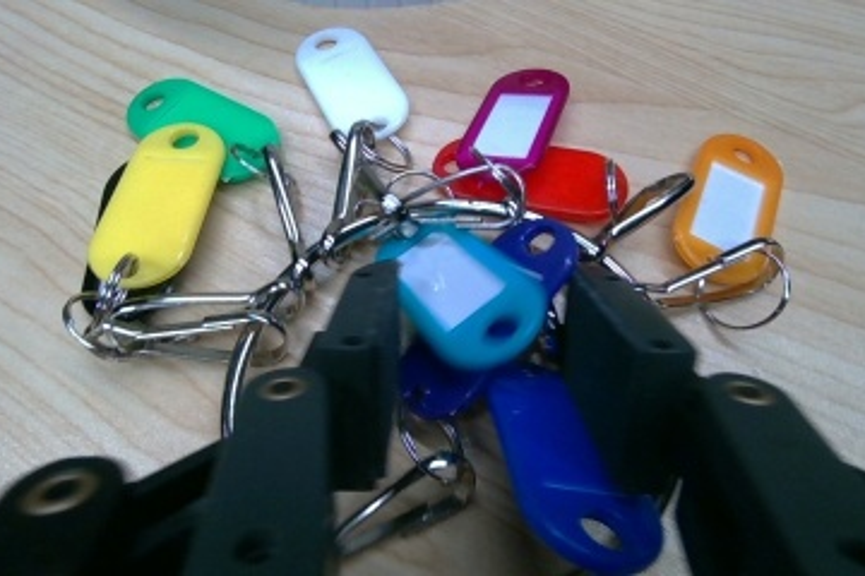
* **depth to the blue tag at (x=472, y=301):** 93 millimeters
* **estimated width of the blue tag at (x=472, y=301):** 20 millimeters
